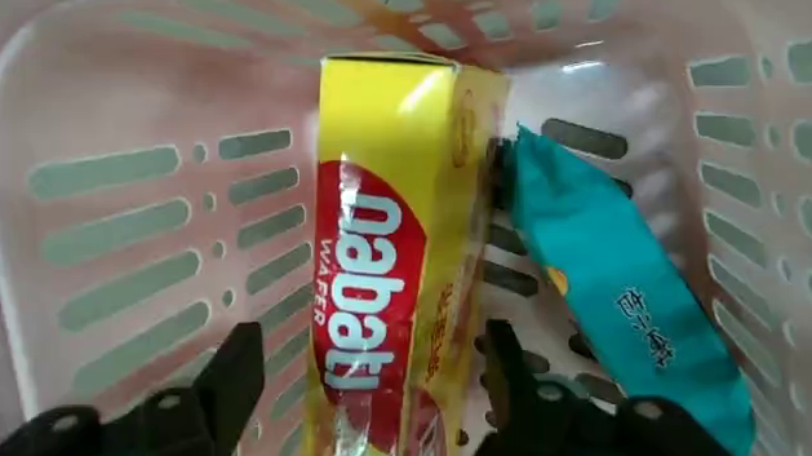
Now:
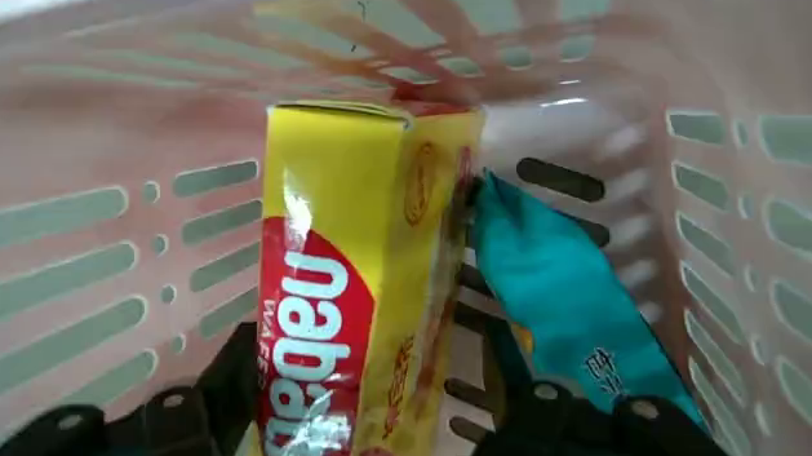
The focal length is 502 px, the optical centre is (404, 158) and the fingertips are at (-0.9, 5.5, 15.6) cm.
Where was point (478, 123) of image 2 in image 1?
[505, 86]
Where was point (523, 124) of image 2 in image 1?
[546, 87]
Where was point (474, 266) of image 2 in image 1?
[501, 225]
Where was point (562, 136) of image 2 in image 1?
[584, 97]
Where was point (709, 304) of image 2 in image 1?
[734, 242]
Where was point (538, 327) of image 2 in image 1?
[572, 269]
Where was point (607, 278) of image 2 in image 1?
[636, 223]
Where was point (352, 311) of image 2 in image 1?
[406, 247]
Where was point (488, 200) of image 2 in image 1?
[521, 152]
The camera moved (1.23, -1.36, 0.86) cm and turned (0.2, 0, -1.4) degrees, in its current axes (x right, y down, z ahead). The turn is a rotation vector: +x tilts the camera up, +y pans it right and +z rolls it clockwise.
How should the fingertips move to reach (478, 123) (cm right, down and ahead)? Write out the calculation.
In image 1: (505, 86)
Lens distortion: small
Without the rotation = (505, 86) rotated by (-0.2, 0, 1.4) degrees = (507, 90)
Parallax in y = 90 − 123 = -33 px
Pixels from centre = 90 − 158 = -68 px
Depth = (focal length × move down − pixels from centre × move ahead) / parallax = (502 × (-1.36) − (-68) × 0.86) / (-33) = (-682.72 − (-58.48)) / (-33) = -624.24 / (-33) = 18.9 cm
Right of the camera = (x − centre x) × depth / focal length = (478 − 404) × 18.9 / 502 = 2.8 cm
Down from the camera = (y − centre y) × depth / focal length = (123 − 158) × 18.9 / 502 = -1.3 cm
From the fingertips = (right, down, depth) − fingertips = (2.8, -1.3, 18.9) − (-0.9, 5.5, 15.6) = (3.7, -6.8, 3.3) cm
Between the fingers? no
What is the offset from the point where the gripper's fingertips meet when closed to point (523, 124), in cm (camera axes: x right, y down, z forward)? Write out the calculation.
In image 1: (546, 87)
Lens distortion: small
Without the rotation = (546, 87) rotated by (-0.2, 0, 1.4) degrees = (548, 92)
Parallax in y = 92 − 124 = -32 px
Pixels from centre = 92 − 158 = -66 px
Depth = (focal length × move down − pixels from centre × move ahead) / parallax = (502 × (-1.36) − (-66) × 0.86) / (-32) = (-682.72 − (-56.76)) / (-32) = -625.96 / (-32) = 19.6 cm
Right of the camera = (x − centre x) × depth / focal length = (523 − 404) × 19.6 / 502 = 4.6 cm
Down from the camera = (y − centre y) × depth / focal length = (124 − 158) × 19.6 / 502 = -1.3 cm
From the fingertips = (right, down, depth) − fingertips = (4.6, -1.3, 19.6) − (-0.9, 5.5, 15.6) = (5.5, -6.8, 4.0) cm
Between the fingers? no
